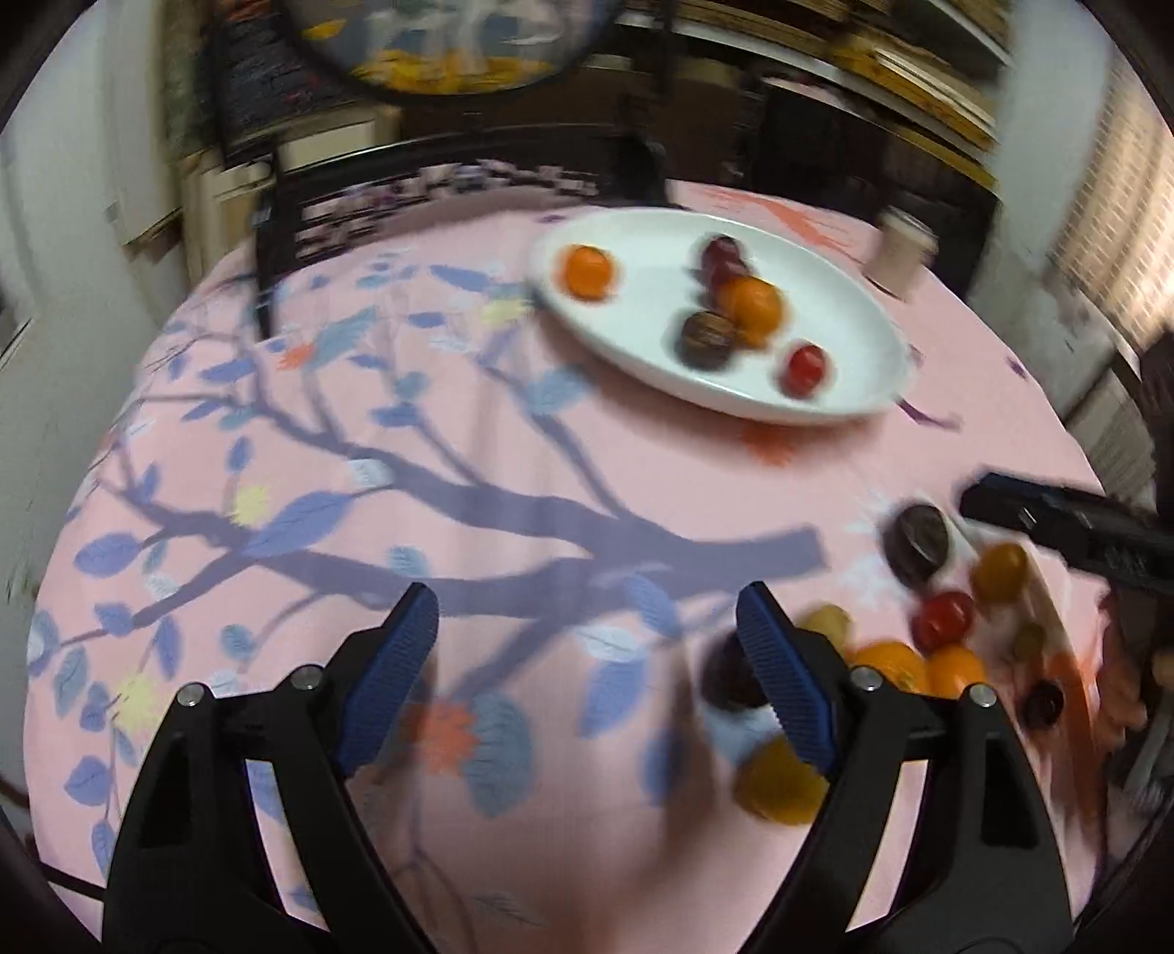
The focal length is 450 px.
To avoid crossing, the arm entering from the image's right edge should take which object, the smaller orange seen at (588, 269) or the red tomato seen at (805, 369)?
the red tomato
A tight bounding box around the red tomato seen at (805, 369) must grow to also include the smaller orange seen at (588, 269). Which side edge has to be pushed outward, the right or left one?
left
